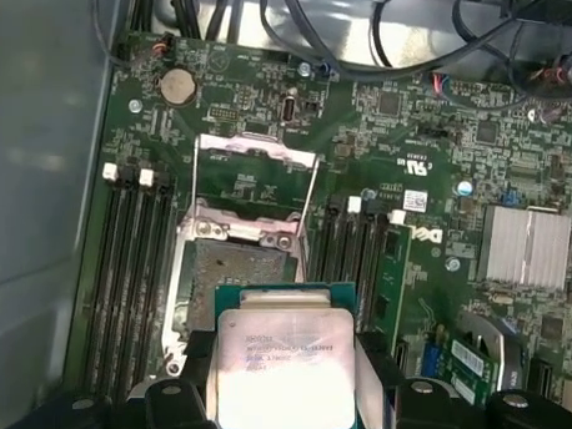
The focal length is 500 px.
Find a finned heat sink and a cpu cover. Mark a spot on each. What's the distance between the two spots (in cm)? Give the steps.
Finned heat sink: at (531, 247), depth: about 27.1 cm
Cpu cover: at (251, 147), depth: about 28.5 cm
Gap across the image: about 16.4 cm
Depth gap = 28.5 - 27.1 = 1.4 cm
Total distance = sqrt(gap across the image^2 + depth gap^2) = sqrt(16.4^2 + 1.4^2) = 16.5 cm
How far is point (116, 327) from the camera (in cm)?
28.2
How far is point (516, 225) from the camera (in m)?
0.271
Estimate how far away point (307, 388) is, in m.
0.150
